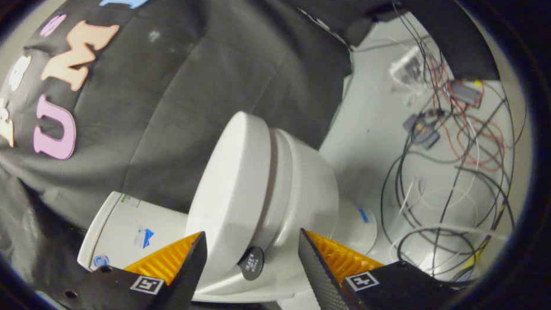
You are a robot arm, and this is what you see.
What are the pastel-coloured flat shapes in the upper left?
They are large decorative letters.

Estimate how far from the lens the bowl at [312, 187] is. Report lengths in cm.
23.9 cm

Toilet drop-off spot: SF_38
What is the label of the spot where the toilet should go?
SF_38

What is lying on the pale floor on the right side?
A tangle of cables is lying on the floor.

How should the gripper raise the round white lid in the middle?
Take hold of its free edge and swing it up gently on its hinge.

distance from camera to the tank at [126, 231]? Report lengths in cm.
38.3 cm

